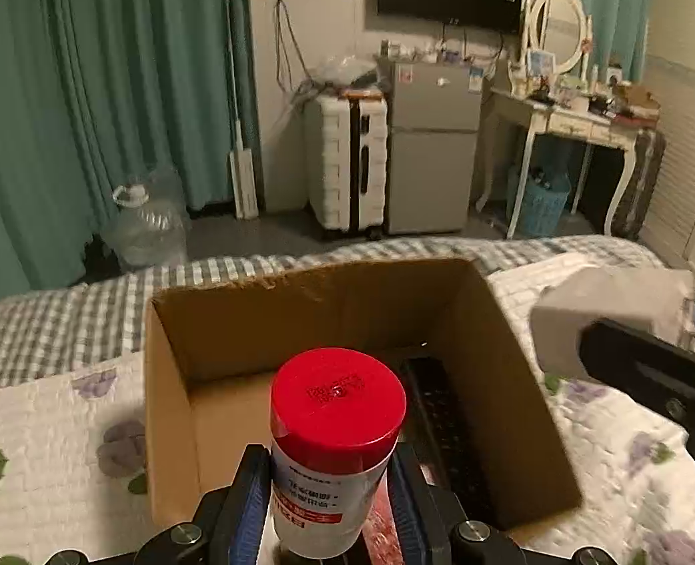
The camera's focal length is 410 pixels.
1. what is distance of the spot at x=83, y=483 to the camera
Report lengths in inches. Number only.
8.9
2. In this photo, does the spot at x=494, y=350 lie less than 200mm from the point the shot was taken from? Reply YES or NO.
NO
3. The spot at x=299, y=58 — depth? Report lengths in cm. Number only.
168.2
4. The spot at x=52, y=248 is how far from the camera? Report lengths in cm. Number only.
136.2
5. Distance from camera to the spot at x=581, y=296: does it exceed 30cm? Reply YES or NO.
NO
